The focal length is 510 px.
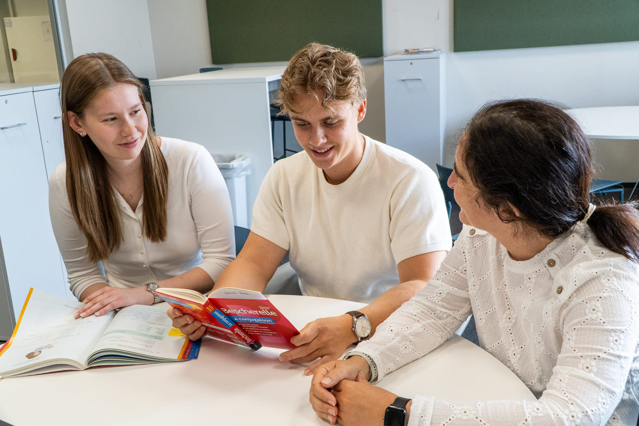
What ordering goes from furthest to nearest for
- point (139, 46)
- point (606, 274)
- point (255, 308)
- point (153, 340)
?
point (139, 46), point (153, 340), point (255, 308), point (606, 274)

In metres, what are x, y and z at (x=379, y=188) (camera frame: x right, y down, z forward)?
(0.18, -0.07, 1.48)

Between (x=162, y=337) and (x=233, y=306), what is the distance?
0.30m

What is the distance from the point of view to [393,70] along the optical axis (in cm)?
428

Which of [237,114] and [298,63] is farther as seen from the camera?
[237,114]

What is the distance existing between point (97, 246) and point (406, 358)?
1.10 meters

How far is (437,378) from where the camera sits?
102 cm

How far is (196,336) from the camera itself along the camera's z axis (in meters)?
1.22

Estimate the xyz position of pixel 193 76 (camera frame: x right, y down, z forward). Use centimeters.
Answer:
(-85, -92, 342)

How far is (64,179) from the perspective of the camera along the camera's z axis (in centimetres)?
168

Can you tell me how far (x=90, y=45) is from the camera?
436 cm

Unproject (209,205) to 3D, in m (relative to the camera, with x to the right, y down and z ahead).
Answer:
(-0.38, -0.03, 1.73)

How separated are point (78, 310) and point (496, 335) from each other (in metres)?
1.08

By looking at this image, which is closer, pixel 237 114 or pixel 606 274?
pixel 606 274

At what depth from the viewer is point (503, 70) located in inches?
175

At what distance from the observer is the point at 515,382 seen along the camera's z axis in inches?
39.1

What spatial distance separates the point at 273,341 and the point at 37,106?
2.32 metres

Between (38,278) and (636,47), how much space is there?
4618 millimetres

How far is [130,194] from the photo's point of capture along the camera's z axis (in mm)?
1731

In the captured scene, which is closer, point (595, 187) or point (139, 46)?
point (595, 187)

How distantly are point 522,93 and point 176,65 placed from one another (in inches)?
135

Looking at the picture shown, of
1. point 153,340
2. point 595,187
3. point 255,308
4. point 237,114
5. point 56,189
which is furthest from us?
point 237,114

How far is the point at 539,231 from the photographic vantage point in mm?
951
